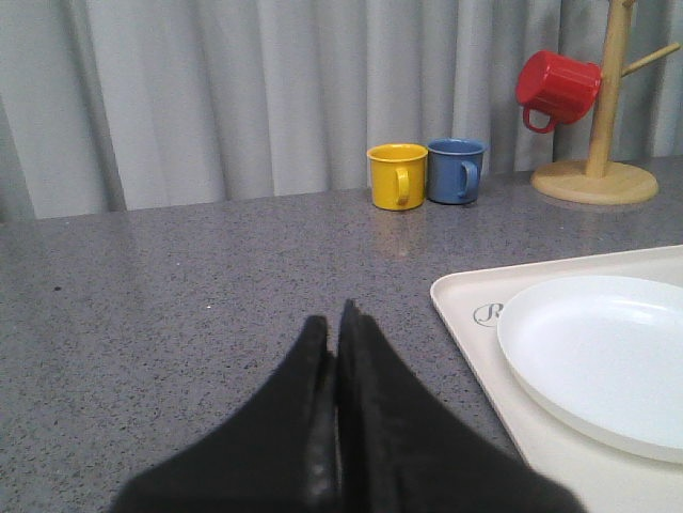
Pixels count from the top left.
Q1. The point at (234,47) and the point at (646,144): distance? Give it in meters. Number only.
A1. 0.618

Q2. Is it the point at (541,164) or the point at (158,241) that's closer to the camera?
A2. point at (158,241)

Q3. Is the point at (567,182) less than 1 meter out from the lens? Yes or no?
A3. Yes.

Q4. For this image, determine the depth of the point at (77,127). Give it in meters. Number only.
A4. 0.660

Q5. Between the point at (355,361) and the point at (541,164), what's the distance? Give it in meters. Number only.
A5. 0.761

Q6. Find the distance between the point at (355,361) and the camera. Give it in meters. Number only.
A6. 0.095

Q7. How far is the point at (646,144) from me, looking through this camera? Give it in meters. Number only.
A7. 0.797

